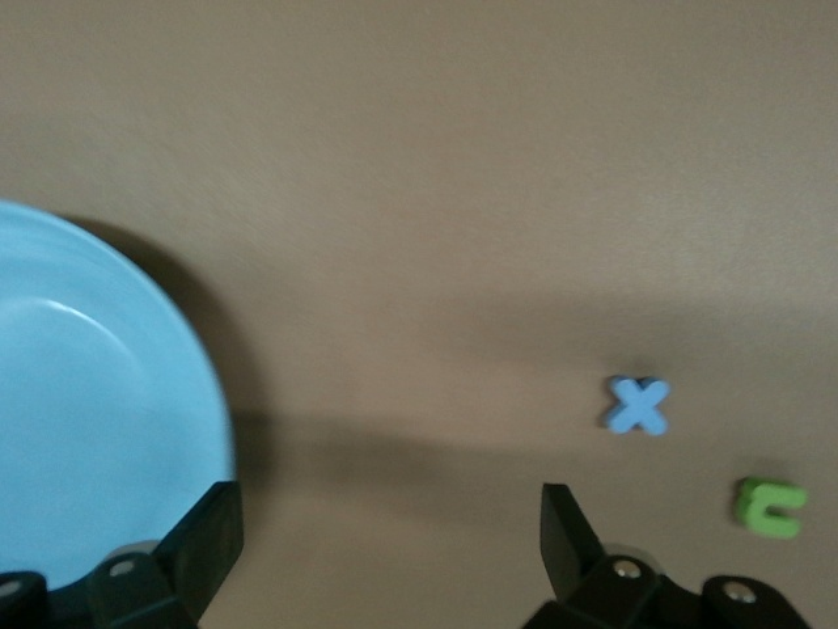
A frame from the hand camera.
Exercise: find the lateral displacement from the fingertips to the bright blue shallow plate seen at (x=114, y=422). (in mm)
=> Left 125 mm.
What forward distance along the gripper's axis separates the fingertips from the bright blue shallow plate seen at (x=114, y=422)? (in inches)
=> Around 2.3 in.
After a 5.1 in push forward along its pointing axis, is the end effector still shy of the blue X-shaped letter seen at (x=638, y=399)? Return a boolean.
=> False
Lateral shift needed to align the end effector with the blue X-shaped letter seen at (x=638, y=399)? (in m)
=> Right 0.103 m.
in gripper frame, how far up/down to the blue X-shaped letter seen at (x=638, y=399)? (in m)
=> Up 0.024 m.
